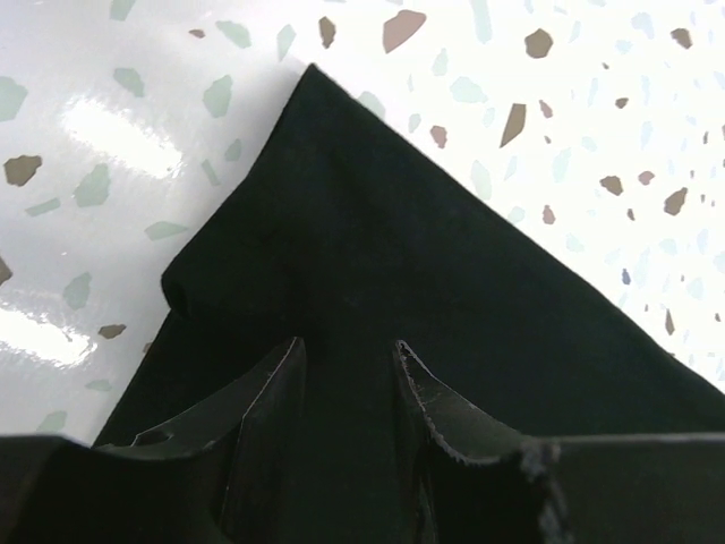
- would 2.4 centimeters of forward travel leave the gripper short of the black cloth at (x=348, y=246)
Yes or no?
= Yes.
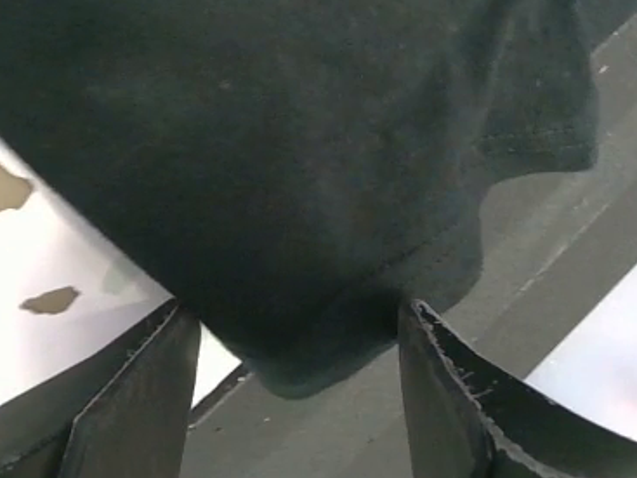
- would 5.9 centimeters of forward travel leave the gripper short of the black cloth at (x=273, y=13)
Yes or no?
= No.
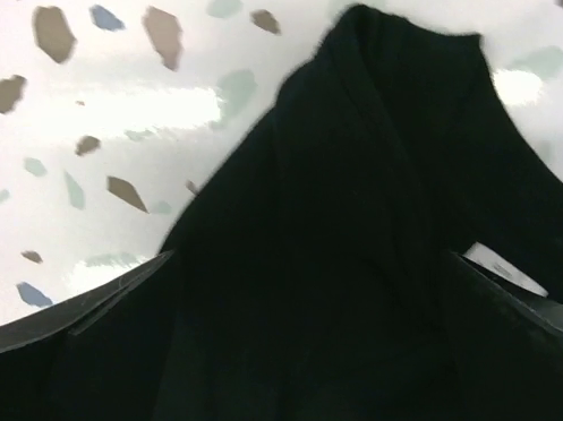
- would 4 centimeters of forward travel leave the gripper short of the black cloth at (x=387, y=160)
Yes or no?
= No.
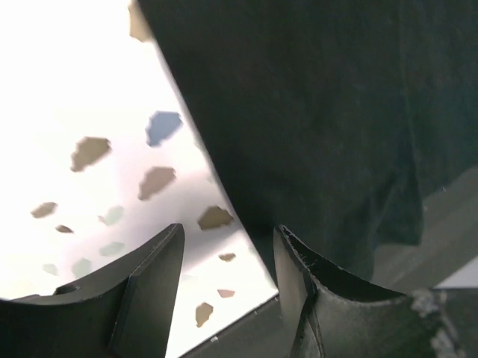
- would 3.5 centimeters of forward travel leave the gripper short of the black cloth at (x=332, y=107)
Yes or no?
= Yes.
